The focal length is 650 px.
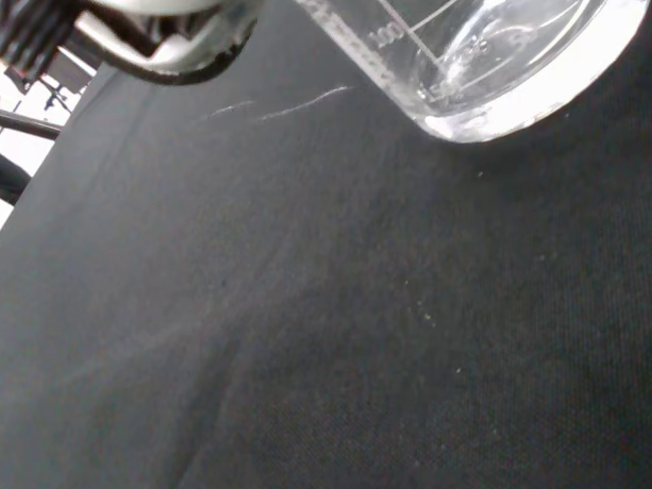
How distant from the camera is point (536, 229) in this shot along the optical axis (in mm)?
131

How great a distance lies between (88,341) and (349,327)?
0.165 meters

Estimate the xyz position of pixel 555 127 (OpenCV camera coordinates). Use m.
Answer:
(0.050, -0.026, 0.143)

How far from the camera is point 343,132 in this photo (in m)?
0.215

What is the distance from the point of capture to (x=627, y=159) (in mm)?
124

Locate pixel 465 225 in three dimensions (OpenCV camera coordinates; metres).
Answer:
(0.031, -0.004, 0.146)

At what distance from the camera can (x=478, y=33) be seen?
0.138 metres

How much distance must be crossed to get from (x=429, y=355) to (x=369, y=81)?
120 mm

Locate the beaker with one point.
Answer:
[484, 57]

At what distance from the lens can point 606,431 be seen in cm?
9.8

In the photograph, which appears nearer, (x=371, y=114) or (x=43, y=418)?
(x=371, y=114)

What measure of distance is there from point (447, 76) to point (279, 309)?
7.9 centimetres

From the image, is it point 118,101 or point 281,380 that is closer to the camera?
point 281,380

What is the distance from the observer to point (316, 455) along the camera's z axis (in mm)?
140

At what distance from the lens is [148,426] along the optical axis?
0.201 m

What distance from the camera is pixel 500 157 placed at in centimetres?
15.0

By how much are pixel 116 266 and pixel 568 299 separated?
0.785ft
